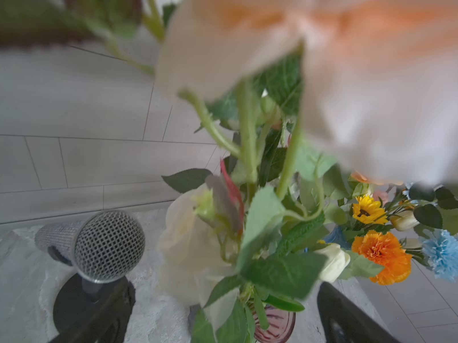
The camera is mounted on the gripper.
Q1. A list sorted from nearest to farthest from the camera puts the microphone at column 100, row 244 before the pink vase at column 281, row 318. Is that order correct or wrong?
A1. Correct

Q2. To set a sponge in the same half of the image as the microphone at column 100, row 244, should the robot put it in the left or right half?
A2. Left

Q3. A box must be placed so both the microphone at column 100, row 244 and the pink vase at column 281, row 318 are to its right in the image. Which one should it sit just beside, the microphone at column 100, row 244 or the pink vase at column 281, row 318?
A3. The microphone

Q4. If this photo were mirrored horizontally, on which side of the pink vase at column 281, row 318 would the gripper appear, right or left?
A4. Right

